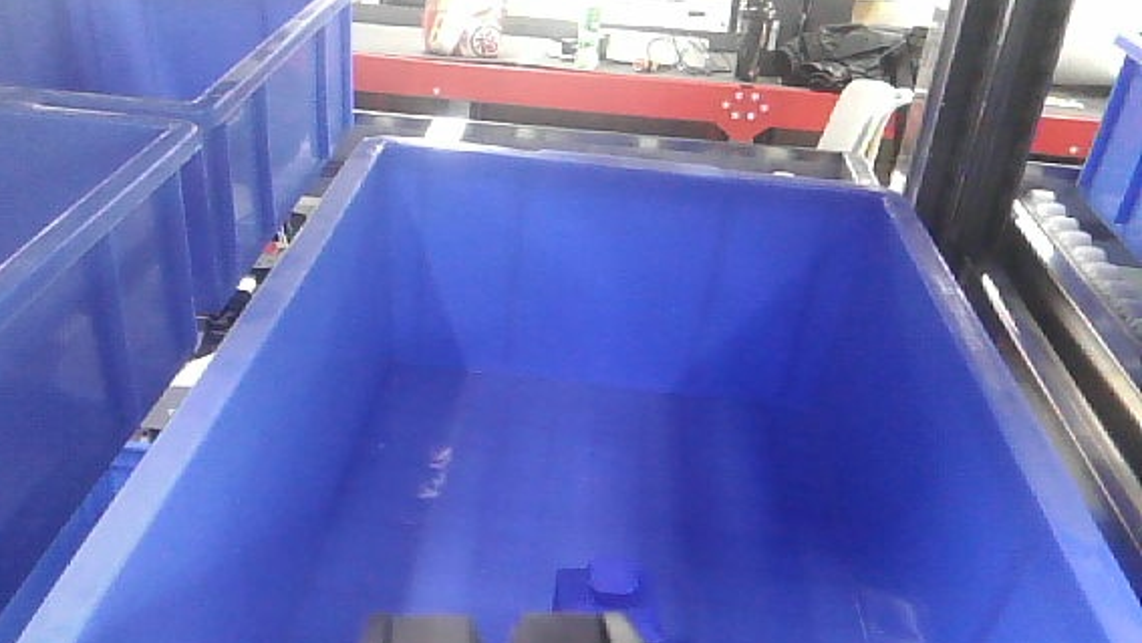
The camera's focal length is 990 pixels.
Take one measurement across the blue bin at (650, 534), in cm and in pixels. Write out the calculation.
Physical span ≈ 35.4 cm
Endpoints: (96, 532), (1103, 537)
Span in the image = sqrt((1103 - 96)^2 + (537 - 532)^2) = 1007 px
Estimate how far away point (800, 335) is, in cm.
67.0
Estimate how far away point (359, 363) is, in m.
0.625
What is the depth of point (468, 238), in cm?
66.7
